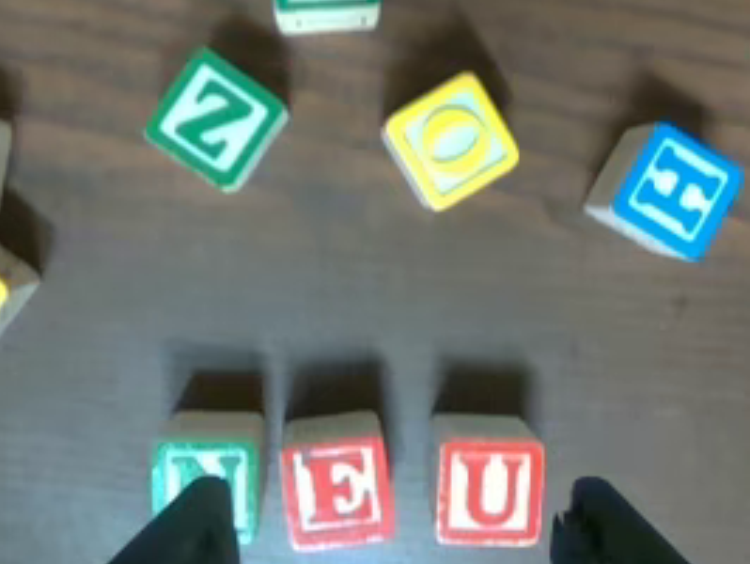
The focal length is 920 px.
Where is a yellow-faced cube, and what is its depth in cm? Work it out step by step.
Position in the image: (449, 139)
Opposite edges: (404, 170), (497, 116)
Size in pixels = sqrt((497 - 404)^2 + (170 - 116)^2) = 108 px
Real size ≈ 3.0 cm
Depth = focal length * real size / size in pixels = 920 * 3.0 / 108 = 25.6 cm
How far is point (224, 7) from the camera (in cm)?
28.5
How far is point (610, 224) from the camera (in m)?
0.287
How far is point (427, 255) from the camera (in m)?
0.291
